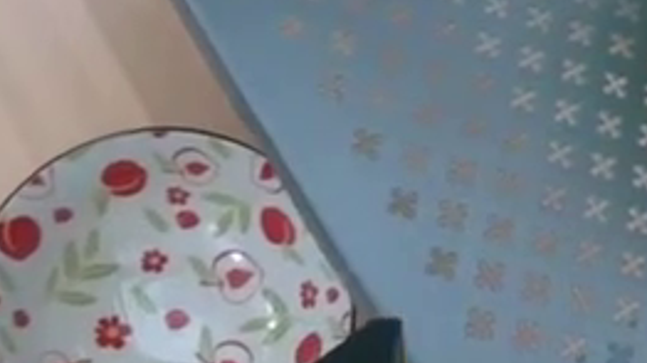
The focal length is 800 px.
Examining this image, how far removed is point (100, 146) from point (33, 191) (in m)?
0.025

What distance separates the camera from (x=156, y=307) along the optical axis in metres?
0.317

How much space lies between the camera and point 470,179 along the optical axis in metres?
0.186

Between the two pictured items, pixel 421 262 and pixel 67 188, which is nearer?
pixel 421 262

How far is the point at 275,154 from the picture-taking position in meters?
0.188

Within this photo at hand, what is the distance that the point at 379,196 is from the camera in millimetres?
183

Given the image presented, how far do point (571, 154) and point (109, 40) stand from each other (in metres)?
0.230

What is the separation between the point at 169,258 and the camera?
1.054ft

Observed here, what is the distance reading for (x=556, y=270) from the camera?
0.593 feet

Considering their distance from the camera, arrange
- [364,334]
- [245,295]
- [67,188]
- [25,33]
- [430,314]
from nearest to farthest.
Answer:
1. [364,334]
2. [430,314]
3. [67,188]
4. [245,295]
5. [25,33]

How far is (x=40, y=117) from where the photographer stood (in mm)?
346

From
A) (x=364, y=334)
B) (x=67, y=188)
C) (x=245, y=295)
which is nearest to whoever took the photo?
(x=364, y=334)

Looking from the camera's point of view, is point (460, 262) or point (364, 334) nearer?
point (364, 334)

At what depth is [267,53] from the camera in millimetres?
191

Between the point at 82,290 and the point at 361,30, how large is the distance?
168 mm

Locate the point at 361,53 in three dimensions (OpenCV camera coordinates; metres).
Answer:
(0.010, -0.030, 0.194)

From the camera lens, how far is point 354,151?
186 mm

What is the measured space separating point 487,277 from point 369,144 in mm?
41

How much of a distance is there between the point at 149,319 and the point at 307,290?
2.46 inches

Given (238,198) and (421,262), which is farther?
(238,198)

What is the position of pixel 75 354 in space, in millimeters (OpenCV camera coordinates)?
(-87, 62, 300)

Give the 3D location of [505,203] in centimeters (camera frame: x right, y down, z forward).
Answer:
(4.3, 0.5, 18.5)
